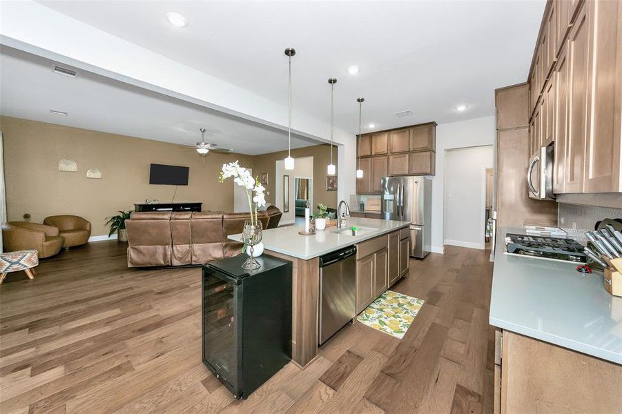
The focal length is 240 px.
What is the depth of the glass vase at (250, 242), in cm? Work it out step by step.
Endpoints: (252, 219), (252, 270)
Actual size ≈ 37.1 cm
Size in pixels = 270 - 219 = 51 px
Distance = focal length · actual size / size in pixels = 240 · 37.1 / 51 = 174.6 cm
